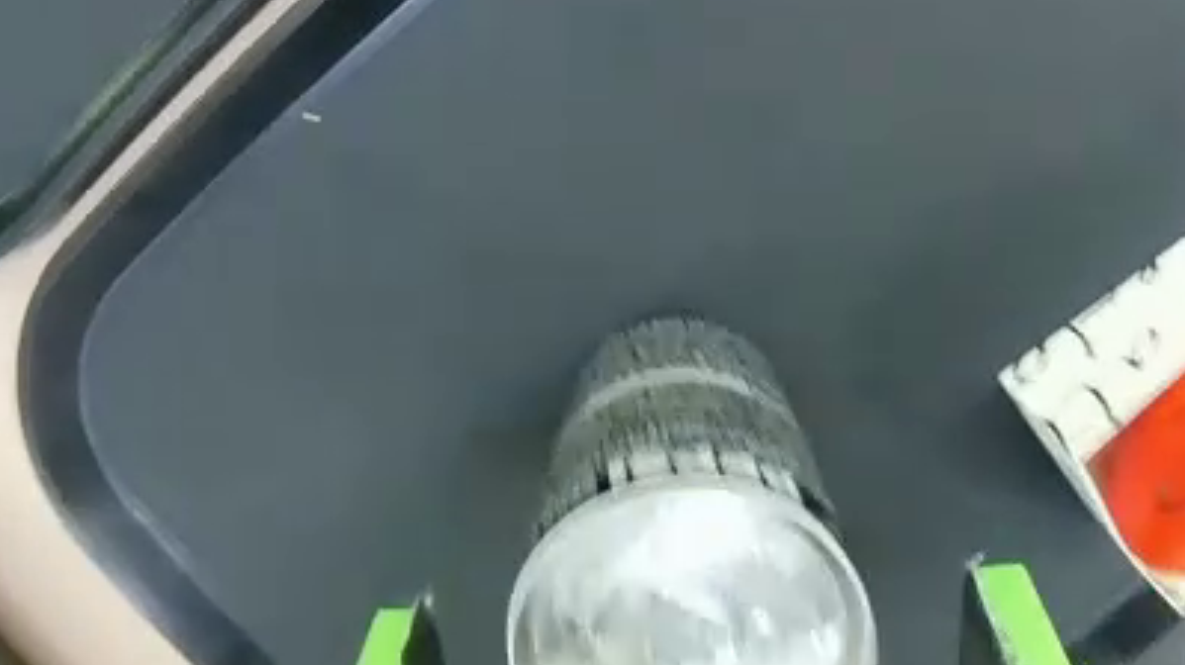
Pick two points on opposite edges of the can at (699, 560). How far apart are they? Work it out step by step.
Actual size: about 4.8 cm
Edge pixels: (506, 636), (830, 509)
Size in the image = sqrt((830 - 506)^2 + (636 - 509)^2) = 348 px
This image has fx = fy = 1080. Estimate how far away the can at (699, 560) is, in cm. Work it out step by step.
Distance from the camera = focal length * actual size / size in the image = 1080 * 4.8 / 348 = 14.9 cm
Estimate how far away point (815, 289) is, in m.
0.249
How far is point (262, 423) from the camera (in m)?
0.257
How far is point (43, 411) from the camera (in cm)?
25.0
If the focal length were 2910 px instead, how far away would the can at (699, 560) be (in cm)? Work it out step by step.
Distance from the camera = focal length * actual size / size in the image = 2910 * 4.8 / 348 = 40.1 cm
